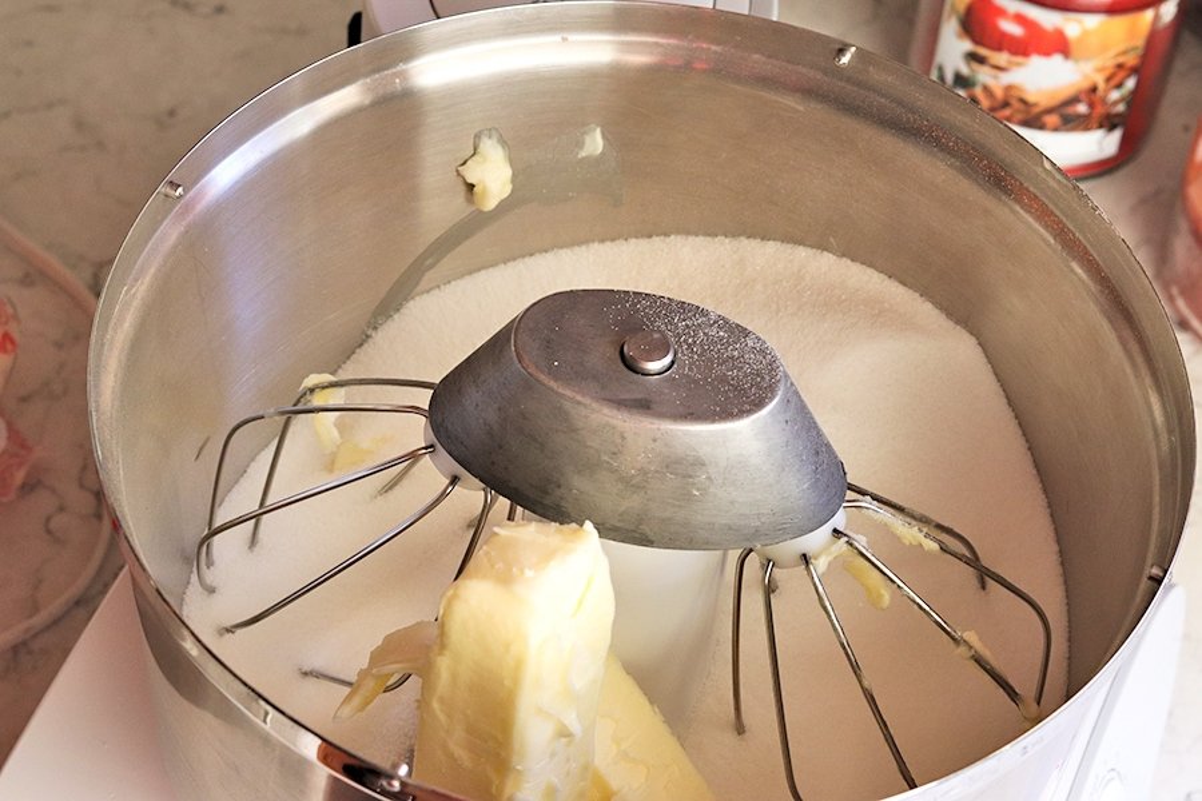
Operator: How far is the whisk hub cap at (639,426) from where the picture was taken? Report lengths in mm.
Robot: It's roughly 470 mm from the lens.
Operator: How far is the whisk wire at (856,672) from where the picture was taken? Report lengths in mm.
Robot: It's roughly 504 mm from the lens.
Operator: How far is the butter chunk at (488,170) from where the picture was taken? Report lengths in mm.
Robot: It's roughly 612 mm from the lens.
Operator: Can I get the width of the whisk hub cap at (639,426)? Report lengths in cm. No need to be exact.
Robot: Probably around 6 cm.
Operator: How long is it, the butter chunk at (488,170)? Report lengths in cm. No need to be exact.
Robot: I'd guess 2 cm.
